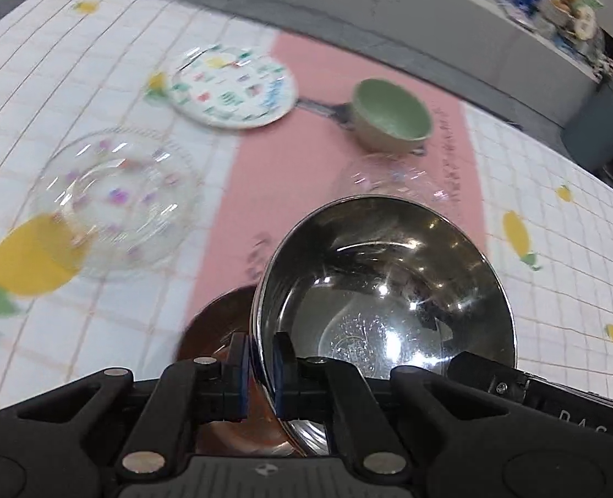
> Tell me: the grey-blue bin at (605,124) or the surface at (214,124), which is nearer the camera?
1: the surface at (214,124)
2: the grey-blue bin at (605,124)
1: the surface at (214,124)
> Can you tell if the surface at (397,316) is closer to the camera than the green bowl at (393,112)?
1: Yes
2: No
1: Yes
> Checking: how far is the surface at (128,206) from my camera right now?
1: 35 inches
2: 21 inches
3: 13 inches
3: 13 inches
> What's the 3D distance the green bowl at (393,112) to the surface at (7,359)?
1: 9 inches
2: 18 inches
2: 18 inches
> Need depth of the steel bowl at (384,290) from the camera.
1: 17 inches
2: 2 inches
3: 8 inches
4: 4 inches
3: 8 inches
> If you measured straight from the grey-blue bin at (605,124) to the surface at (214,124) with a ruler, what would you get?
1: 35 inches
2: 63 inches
2: 63 inches
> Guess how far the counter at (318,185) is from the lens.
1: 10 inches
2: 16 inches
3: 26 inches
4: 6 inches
2: 16 inches
